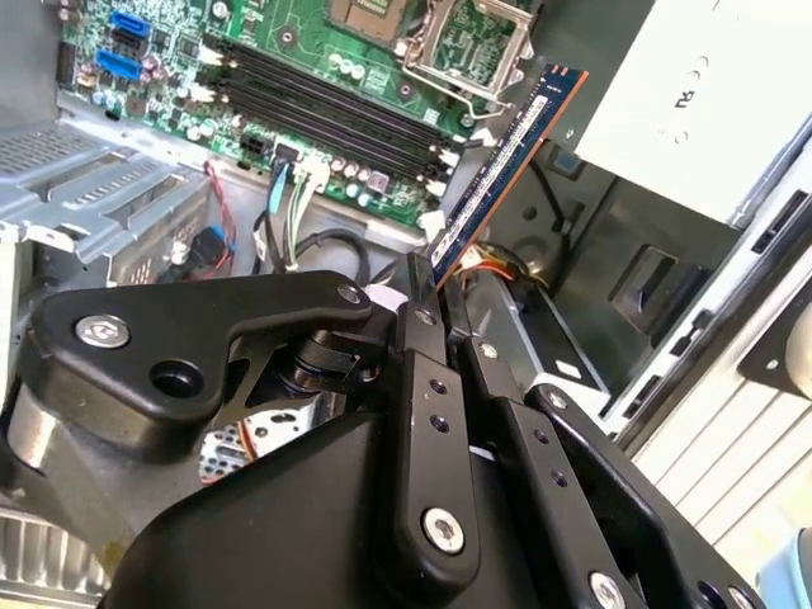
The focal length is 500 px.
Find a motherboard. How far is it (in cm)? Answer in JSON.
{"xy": [249, 79], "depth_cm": 29.8}
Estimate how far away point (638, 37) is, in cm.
17.4
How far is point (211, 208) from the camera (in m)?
0.344
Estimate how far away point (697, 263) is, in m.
0.234
